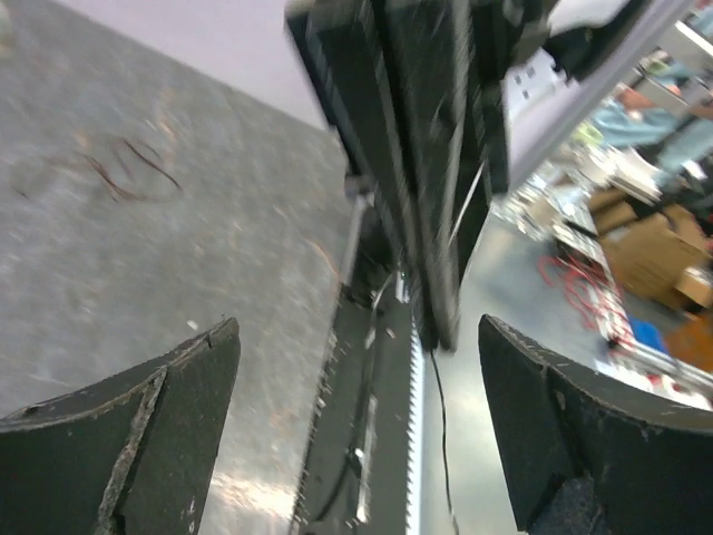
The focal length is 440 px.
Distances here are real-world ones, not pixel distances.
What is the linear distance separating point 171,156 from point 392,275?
13.67 inches

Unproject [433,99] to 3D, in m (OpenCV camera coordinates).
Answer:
(0.023, -0.056, 0.144)

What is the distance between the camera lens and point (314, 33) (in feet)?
0.459

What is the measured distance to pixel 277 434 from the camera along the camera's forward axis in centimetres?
43.3

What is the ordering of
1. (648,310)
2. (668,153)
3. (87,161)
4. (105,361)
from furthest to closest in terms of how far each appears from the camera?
(648,310)
(668,153)
(87,161)
(105,361)

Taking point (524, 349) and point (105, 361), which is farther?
point (105, 361)

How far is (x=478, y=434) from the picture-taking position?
0.539 metres

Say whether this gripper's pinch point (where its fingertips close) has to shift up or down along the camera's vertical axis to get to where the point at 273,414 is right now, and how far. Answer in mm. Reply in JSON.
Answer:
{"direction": "down", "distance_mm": 128}

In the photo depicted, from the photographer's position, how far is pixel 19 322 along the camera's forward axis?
0.390m

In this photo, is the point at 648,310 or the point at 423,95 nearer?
the point at 423,95

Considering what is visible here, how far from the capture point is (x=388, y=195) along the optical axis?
0.153 m

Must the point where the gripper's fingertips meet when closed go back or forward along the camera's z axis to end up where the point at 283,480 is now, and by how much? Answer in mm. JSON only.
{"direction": "forward", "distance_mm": 259}

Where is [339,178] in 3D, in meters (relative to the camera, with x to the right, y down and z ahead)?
(-0.040, -0.149, 0.729)

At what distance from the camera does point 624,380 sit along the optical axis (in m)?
0.734

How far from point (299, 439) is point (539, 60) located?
18.28 inches

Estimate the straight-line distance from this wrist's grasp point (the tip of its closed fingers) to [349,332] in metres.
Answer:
0.401

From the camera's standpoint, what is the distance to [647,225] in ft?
7.700

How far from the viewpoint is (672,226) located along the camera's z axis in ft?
7.983

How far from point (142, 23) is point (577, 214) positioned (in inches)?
38.93

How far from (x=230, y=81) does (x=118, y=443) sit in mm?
798

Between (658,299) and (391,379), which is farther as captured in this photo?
(658,299)

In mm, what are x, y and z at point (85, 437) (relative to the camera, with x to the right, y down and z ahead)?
(-44, 26, 68)

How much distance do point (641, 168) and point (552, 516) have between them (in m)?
1.484

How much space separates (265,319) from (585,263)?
70.6 centimetres

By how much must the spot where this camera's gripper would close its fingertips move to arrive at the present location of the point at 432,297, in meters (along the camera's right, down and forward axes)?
(0.026, -0.010, 0.003)

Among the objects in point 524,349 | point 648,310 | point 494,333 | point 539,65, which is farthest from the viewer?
point 648,310

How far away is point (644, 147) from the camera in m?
1.310
